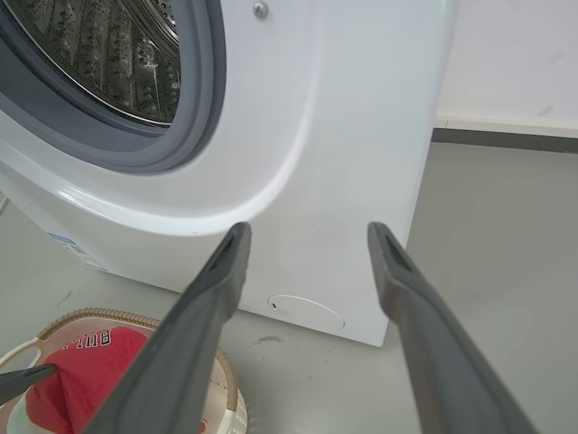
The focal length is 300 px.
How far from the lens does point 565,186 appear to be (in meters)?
0.61

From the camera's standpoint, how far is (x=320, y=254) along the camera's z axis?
29.8cm

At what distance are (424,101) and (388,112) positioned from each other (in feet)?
0.07

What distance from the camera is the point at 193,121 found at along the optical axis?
0.24 metres

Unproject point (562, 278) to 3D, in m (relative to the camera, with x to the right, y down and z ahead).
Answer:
(0.484, 0.110, 0.484)

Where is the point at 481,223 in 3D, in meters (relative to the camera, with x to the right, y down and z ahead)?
(0.401, 0.014, 0.589)

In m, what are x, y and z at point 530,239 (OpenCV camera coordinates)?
(0.475, 0.043, 0.546)

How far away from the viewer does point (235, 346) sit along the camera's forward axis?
50.6 cm

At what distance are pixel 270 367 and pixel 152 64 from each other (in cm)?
56.1

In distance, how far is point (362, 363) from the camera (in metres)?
0.46

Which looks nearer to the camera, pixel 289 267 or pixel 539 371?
pixel 289 267

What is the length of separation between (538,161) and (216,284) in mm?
887

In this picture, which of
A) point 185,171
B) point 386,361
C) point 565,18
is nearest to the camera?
point 185,171

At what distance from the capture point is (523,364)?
0.41 meters

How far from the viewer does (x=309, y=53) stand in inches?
6.54

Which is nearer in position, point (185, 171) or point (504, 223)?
point (185, 171)

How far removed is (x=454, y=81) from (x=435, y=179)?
0.24m

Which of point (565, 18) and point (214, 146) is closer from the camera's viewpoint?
point (214, 146)

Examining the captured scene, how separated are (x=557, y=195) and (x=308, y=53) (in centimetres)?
72.6

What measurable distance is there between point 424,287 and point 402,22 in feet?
0.41

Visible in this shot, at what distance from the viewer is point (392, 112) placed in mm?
165

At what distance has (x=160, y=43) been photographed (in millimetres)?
518

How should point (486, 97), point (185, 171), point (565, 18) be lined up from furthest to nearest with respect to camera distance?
point (486, 97)
point (565, 18)
point (185, 171)
